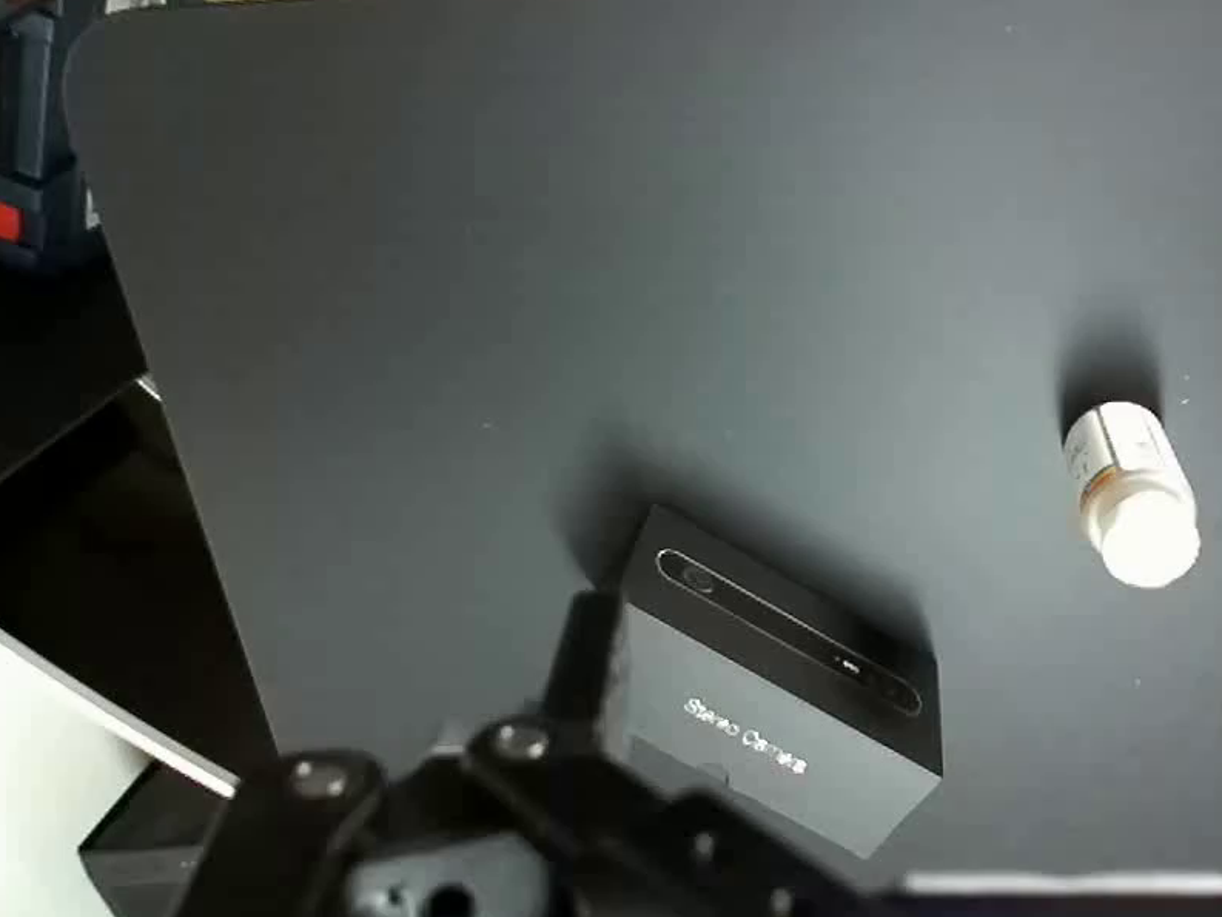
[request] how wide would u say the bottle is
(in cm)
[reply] That'd be about 5.1 cm.
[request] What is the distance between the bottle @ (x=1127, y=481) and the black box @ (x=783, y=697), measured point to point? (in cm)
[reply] Somewhere around 20.4 cm.
